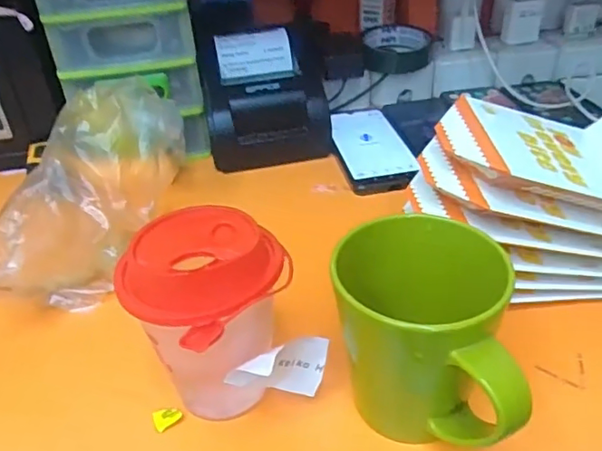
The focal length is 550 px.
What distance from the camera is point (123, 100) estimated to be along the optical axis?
1.419ft

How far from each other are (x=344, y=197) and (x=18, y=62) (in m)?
0.352

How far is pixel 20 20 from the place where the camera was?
0.510 meters

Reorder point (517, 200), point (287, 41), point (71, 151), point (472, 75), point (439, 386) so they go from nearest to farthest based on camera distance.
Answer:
1. point (439, 386)
2. point (517, 200)
3. point (71, 151)
4. point (287, 41)
5. point (472, 75)

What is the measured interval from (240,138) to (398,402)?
34.3 centimetres

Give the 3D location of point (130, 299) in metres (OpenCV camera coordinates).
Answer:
(-0.087, 0.037, 0.279)

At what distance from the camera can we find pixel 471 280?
0.318 meters

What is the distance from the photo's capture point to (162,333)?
0.297 metres

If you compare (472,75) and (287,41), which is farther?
(472,75)

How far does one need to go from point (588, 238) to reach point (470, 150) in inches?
4.08

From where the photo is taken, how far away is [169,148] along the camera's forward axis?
0.498m

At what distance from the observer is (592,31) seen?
72.3 cm

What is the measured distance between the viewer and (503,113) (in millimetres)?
400

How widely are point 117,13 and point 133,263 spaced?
343 mm

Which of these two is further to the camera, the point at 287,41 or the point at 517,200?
the point at 287,41

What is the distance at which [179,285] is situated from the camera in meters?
0.262

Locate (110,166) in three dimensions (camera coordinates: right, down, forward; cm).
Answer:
(-14.6, -4.5, 42.1)

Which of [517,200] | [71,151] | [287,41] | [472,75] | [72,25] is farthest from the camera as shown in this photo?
[472,75]

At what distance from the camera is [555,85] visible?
703 millimetres

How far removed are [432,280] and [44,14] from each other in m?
0.434

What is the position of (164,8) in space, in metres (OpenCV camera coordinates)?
(-0.132, -0.209, 0.531)

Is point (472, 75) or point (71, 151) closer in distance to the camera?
point (71, 151)

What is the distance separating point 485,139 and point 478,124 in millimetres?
23
